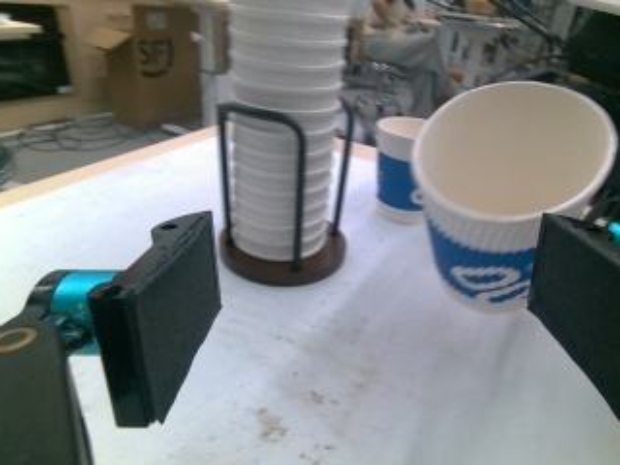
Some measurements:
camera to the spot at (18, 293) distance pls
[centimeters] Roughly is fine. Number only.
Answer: 30
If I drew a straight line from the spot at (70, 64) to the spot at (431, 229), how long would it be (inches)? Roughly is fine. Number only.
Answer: 116
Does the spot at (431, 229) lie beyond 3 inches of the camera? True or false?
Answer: True
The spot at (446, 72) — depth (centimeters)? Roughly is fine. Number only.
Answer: 315
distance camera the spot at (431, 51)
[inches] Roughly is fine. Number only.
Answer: 123
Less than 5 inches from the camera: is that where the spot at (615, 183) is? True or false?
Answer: False
